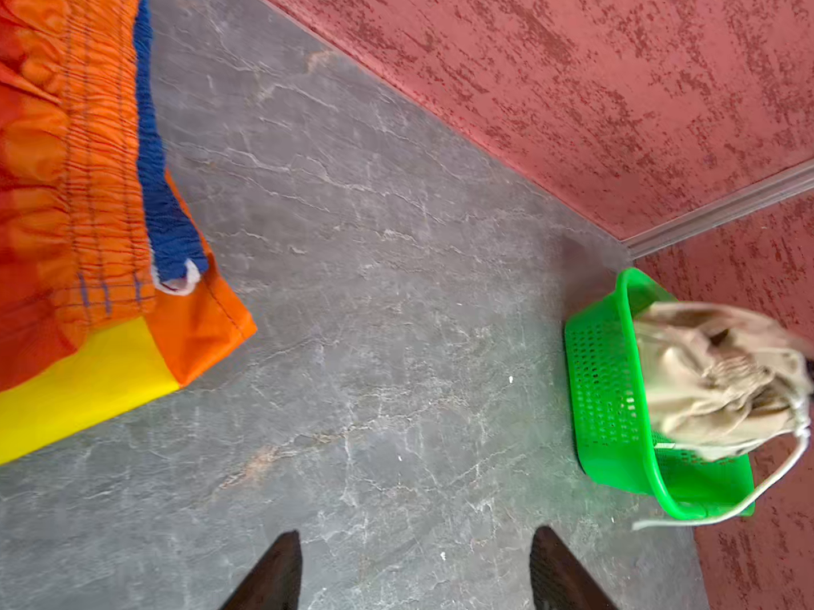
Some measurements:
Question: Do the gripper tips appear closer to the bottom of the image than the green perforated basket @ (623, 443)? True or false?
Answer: True.

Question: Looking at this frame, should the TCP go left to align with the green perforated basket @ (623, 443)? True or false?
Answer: false

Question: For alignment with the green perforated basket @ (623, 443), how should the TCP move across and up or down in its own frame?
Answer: Shift 22.2 cm right and 19.3 cm down.

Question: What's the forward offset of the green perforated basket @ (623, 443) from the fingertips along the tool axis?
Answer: 24.9 cm along the approach axis.

